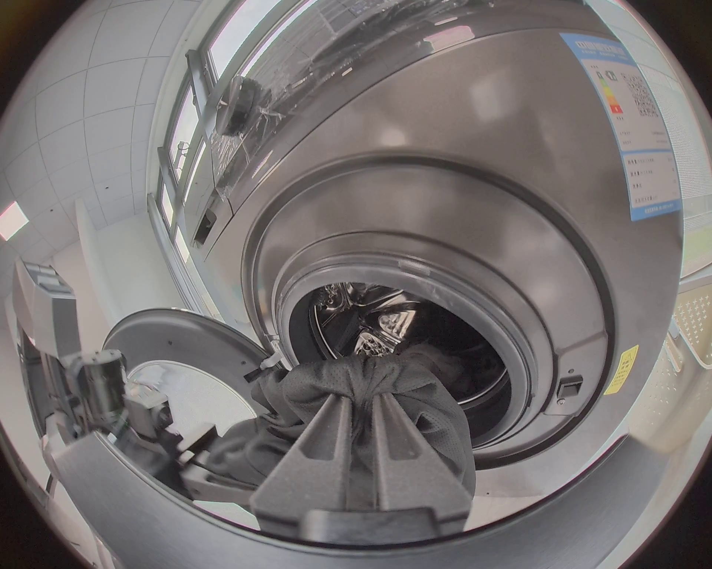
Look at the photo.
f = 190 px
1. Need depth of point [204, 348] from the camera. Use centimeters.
Around 25.0 cm
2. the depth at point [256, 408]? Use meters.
Around 0.287 m
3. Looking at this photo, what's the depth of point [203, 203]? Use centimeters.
Around 21.0 cm
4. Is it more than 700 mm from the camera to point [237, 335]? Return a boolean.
False
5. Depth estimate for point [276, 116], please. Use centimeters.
Around 10.9 cm
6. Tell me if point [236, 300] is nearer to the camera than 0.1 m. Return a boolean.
False
